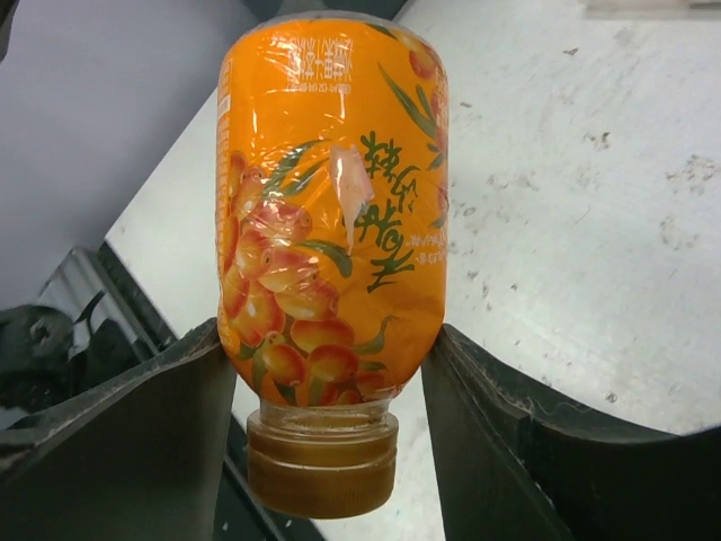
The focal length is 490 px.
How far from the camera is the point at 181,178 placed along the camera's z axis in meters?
0.633

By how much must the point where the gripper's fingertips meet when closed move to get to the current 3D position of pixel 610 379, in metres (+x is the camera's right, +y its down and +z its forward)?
(0.159, 0.047, 0.149)

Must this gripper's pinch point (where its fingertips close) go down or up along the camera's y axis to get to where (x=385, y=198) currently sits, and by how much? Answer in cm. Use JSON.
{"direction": "up", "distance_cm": 3.4}

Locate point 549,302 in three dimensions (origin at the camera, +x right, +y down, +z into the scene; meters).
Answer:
(0.127, 0.022, 0.335)

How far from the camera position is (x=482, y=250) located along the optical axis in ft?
1.230

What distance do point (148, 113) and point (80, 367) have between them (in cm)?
38.6

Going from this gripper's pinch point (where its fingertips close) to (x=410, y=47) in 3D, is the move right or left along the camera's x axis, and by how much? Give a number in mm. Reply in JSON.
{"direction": "right", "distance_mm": 21}

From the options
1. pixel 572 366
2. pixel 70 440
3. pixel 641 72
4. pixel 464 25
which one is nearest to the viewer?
pixel 70 440

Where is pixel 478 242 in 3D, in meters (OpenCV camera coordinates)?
(0.090, -0.021, 0.379)

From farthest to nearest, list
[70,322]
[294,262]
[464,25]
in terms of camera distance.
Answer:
1. [464,25]
2. [70,322]
3. [294,262]

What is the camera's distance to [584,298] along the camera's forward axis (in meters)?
0.325

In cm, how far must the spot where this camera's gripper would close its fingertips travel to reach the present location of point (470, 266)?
24.4

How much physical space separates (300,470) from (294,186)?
0.204 ft

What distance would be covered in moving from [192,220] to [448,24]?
0.359m

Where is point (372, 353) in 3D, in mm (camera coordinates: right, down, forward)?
(2, 18, 108)

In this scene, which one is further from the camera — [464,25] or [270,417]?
[464,25]

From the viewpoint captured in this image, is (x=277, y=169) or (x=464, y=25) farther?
(x=464, y=25)

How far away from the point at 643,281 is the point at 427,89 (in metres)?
0.259

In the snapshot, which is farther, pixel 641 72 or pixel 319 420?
pixel 641 72

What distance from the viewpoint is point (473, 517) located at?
9.3cm

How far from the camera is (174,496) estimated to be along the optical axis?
0.086 meters

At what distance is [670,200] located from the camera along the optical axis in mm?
323

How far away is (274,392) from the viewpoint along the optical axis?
0.359 feet

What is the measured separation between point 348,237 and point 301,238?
0.033 ft

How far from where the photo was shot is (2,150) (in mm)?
579

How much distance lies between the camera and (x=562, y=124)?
1.262ft

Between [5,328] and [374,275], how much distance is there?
0.429m
